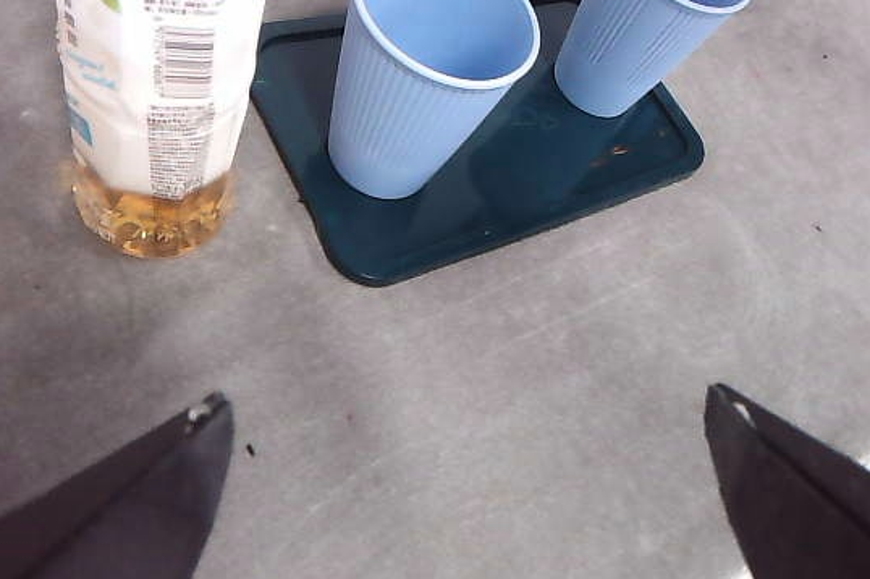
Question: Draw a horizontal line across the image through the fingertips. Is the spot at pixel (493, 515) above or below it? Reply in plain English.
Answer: In the image, the spot at pixel (493, 515) is below the fingertips.

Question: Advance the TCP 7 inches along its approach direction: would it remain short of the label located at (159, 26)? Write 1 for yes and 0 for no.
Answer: 0

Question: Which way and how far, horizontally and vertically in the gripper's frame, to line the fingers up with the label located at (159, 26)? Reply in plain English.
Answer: To center the label located at (159, 26) on the tool axis, the gripper moves 3.5 inches to the left and 2.1 inches up.

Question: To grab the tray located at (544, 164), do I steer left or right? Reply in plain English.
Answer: Pretty sure it's right.

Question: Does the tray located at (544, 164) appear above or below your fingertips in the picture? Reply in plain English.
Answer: The tray located at (544, 164) appears above the fingertips in the picture.

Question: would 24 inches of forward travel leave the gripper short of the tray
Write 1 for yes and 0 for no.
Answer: 0

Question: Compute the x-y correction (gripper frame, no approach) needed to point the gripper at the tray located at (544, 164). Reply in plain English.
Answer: The alignment correction needed for the tray located at (544, 164) in gripper coordinates is 1.7 inches to the right and 1.6 inches down.

